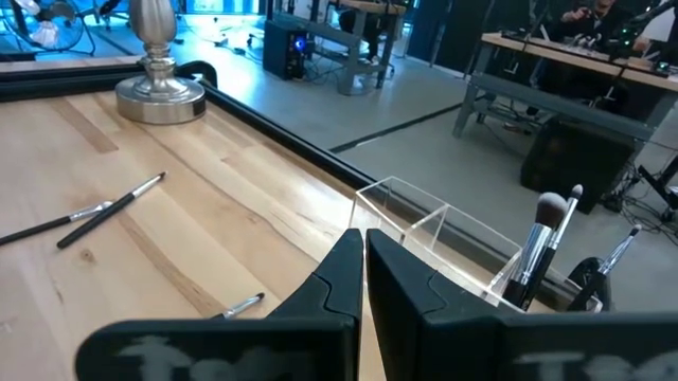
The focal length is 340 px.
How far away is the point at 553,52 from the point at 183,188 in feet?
8.64

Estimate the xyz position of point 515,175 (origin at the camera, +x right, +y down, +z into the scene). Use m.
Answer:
(1.290, -0.088, 2.473)

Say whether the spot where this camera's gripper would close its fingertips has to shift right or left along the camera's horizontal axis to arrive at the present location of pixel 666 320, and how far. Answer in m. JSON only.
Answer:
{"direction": "right", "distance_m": 0.024}

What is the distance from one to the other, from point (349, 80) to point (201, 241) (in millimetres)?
3240

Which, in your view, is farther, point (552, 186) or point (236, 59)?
point (236, 59)

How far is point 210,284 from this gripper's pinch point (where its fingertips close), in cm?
21.7

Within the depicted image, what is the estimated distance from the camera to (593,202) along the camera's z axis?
2.15 m

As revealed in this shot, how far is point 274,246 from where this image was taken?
0.33m

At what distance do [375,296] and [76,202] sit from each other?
0.36m

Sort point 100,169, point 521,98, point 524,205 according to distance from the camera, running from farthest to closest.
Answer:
point 521,98
point 524,205
point 100,169

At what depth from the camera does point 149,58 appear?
497 mm

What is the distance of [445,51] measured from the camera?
15.420 ft

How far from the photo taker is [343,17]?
3.36 m

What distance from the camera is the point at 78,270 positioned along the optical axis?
10.75 inches

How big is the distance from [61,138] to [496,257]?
1.746 ft

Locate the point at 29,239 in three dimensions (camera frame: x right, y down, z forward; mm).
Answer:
(-262, 45, 290)

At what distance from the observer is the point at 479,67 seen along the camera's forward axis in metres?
2.66

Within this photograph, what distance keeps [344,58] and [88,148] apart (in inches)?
130.74

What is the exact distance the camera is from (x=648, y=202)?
2455 mm

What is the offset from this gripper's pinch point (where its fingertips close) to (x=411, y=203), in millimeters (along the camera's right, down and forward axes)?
(78, 1, 298)

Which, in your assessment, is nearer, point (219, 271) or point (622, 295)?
point (219, 271)

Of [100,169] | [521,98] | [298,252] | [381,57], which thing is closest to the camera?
[298,252]

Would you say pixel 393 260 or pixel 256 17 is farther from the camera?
pixel 256 17

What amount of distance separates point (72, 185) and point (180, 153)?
12.2 centimetres

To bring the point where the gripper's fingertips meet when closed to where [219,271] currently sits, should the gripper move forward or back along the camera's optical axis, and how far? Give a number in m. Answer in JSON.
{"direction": "forward", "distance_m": 0.187}

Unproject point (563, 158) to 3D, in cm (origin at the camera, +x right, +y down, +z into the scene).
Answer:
(145.4, -18.7, 219.1)

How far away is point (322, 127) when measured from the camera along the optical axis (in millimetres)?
2633
